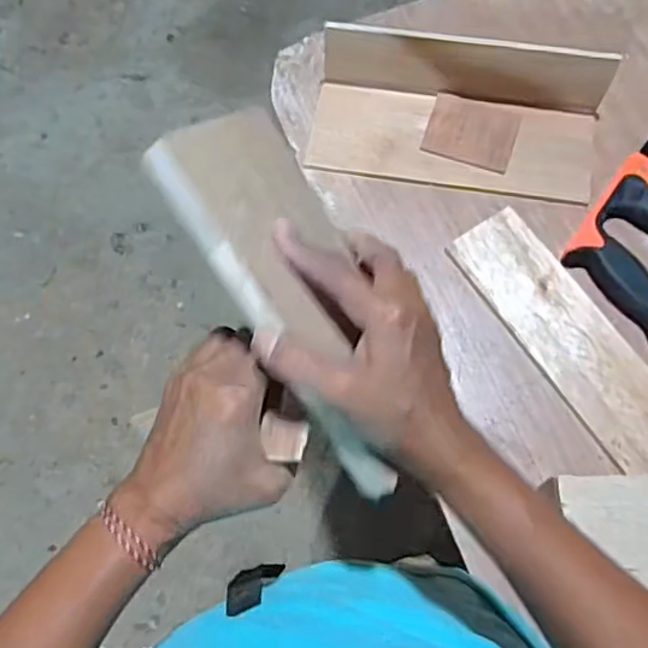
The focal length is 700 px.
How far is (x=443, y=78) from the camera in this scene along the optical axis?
66.0 cm

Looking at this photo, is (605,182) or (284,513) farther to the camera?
(284,513)

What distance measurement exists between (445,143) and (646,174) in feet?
0.597

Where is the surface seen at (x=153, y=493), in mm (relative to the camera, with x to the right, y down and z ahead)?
(-88, 87, 358)

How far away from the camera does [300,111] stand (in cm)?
68.2

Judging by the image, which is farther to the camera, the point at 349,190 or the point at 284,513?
the point at 284,513

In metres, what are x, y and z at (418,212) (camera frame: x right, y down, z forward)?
(0.087, -0.103, 0.651)

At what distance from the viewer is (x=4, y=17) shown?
1.715m

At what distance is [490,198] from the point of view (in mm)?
651

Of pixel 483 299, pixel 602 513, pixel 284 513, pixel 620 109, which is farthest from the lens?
pixel 284 513

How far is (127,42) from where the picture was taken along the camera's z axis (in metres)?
1.682

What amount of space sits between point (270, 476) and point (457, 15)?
22.46 inches

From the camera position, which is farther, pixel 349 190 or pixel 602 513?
pixel 349 190

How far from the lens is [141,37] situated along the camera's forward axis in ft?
5.553

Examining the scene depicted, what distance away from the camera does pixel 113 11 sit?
5.636ft

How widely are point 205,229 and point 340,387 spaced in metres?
0.099

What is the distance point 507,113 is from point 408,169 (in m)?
0.112

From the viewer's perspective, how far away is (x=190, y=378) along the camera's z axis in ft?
1.186

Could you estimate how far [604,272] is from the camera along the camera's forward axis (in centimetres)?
61.0

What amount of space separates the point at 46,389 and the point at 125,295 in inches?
9.82

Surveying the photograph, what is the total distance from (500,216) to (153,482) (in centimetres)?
41.3

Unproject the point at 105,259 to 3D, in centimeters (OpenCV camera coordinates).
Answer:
(-46.6, -13.7, 149.5)

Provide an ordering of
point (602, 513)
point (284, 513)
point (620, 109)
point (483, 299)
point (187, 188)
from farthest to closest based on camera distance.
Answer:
point (284, 513), point (620, 109), point (483, 299), point (602, 513), point (187, 188)
